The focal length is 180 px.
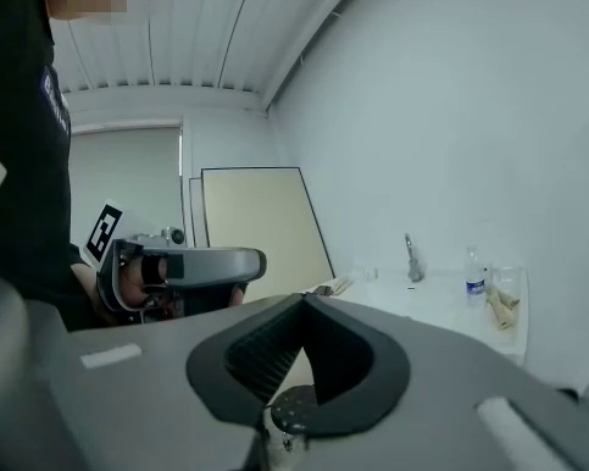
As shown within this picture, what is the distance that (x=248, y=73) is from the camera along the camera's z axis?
4.901 ft

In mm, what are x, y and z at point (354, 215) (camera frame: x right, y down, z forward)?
(400, -130, 1190)

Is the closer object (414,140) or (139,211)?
(414,140)

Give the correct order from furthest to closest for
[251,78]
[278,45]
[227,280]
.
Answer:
[251,78] → [278,45] → [227,280]

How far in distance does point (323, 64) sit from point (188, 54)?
127.0 cm

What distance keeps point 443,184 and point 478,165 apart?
0.180 metres

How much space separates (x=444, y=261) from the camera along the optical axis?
72.7 cm

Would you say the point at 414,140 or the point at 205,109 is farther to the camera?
the point at 205,109

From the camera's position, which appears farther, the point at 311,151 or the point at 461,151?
the point at 311,151

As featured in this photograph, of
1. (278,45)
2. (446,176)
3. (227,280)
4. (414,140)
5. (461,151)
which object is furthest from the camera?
(278,45)

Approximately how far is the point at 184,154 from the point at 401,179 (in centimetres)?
181.6

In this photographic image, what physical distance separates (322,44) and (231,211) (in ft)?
5.216

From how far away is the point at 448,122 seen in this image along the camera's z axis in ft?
1.824

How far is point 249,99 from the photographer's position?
178.6 centimetres

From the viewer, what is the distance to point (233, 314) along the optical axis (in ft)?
0.282

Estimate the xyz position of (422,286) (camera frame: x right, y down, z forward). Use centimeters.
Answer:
(59.3, 25.8, 75.5)

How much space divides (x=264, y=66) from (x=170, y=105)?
1078 mm

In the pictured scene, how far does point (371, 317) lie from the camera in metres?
0.079

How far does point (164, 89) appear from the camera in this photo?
136.6 centimetres

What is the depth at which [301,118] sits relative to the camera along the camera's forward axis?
1.480 meters

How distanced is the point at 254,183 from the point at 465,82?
4.890 feet

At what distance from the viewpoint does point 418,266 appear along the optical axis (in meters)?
0.771

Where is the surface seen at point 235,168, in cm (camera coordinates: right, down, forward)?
(-48.9, -53.3, 142.0)
